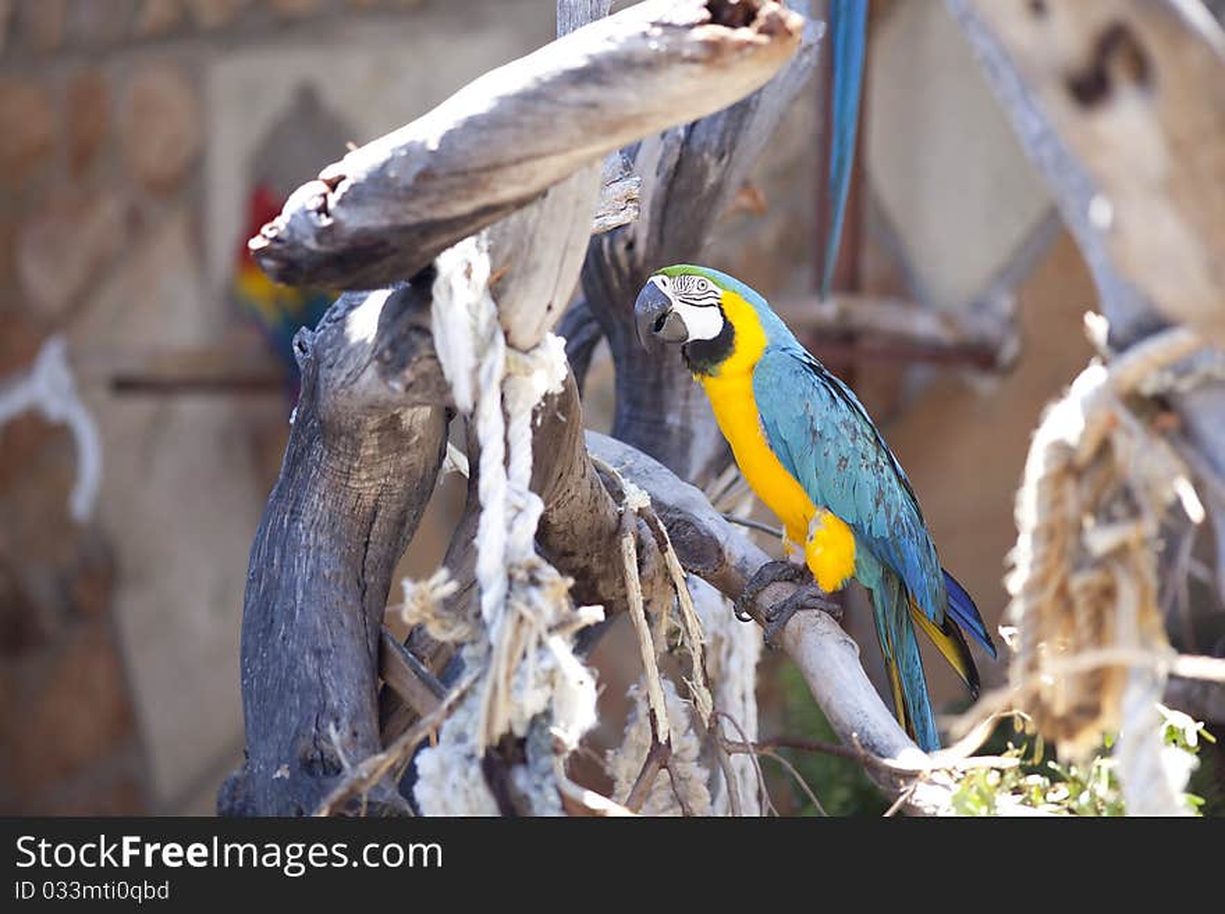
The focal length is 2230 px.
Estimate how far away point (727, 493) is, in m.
2.410
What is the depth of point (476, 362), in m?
1.620
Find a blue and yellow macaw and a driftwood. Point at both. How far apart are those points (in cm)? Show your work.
Blue and yellow macaw: at (819, 475), depth: about 224.0 cm
Driftwood: at (334, 551), depth: about 182.6 cm
Gap across the image: about 44.0 cm
Depth gap = 224.0 - 182.6 = 41.4 cm
Total distance = sqrt(gap across the image^2 + depth gap^2) = sqrt(44.0^2 + 41.4^2) = 60.4 cm
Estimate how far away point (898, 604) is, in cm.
227.8
